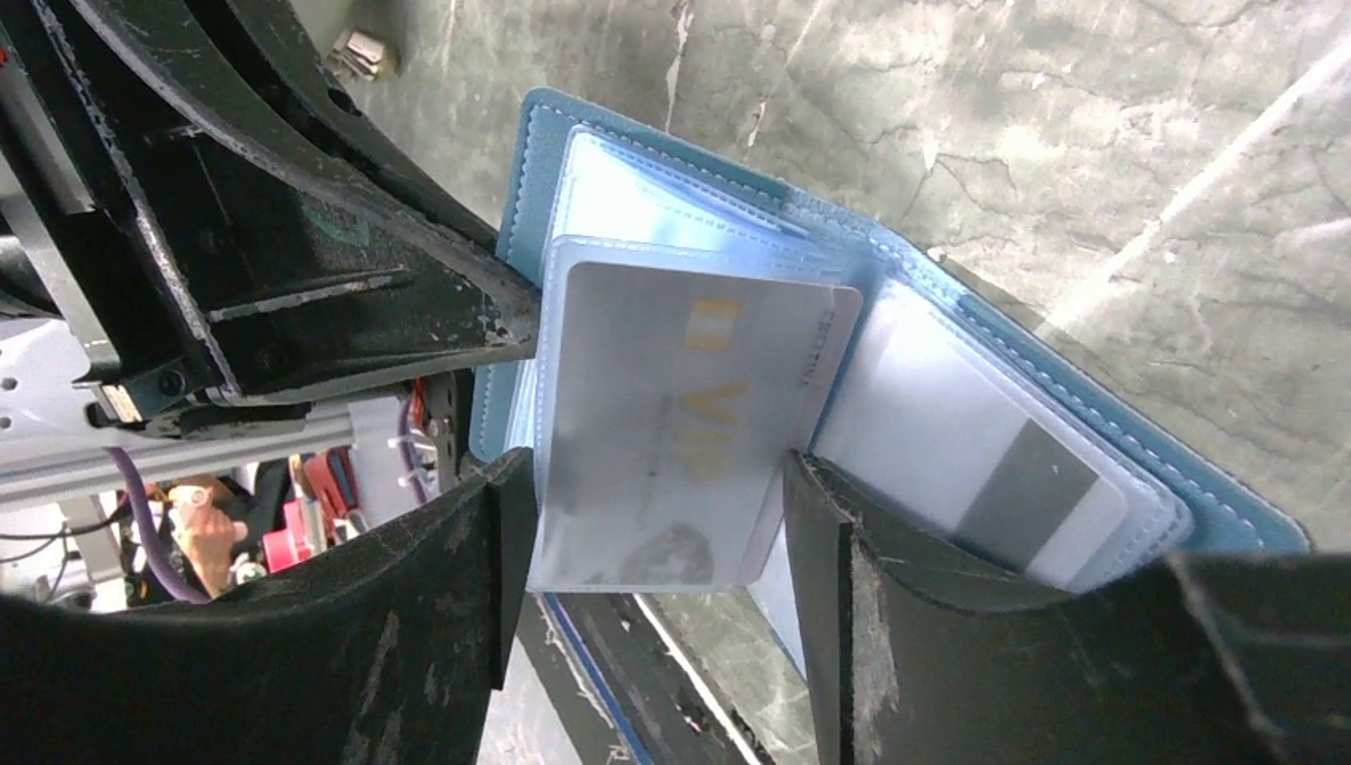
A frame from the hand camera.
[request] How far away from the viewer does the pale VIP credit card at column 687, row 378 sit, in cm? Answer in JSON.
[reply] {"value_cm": 12.8}
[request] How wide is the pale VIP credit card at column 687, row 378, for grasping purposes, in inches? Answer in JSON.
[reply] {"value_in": 2.0}
